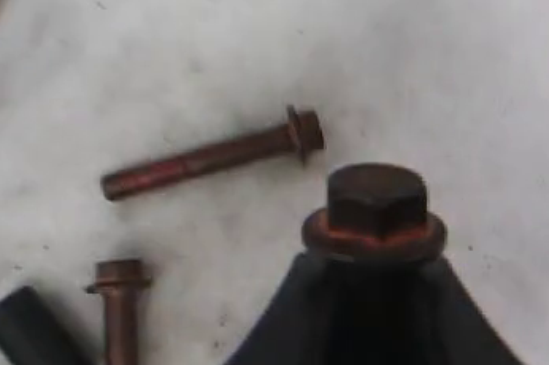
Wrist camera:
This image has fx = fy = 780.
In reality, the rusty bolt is 0.017 m wide.
